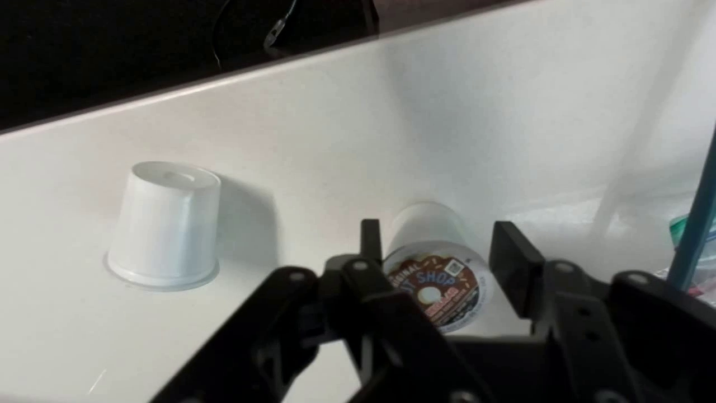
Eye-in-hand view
Prompt: How far is the spot at pixel column 151, row 325 from where the picture was taken (inches)? Round it. Use a full sentence.
Response: Looking through the camera, the spot at pixel column 151, row 325 is about 9 inches away.

Prompt: How far back from the lens is the spot at pixel column 526, row 266 (inches)? Round it. Use a full sentence.
Response: The z-distance from the camera to the spot at pixel column 526, row 266 is 5 inches.

Prompt: Please compute the straight-line distance between the spot at pixel column 583, row 309 and the spot at pixel column 237, row 245. In inches, please. Round it. Use a full sentence.
Response: Between the spot at pixel column 583, row 309 and the spot at pixel column 237, row 245, the distance is 7 inches.

Prompt: Camera distance of the spot at pixel column 656, row 258 (inches)? Round it. Use a full sentence.
Response: The distance between the camera and the spot at pixel column 656, row 258 comes out to 8 inches.

Prompt: Give me the depth of the spot at pixel column 237, row 245. In inches, please. Round it. Use a full sentence.
Response: The spot at pixel column 237, row 245 sits 8 inches from the camera.

Prompt: camera to the spot at pixel column 556, row 126 longer than camera to the spot at pixel column 583, row 309? Answer yes or no.
Response: yes

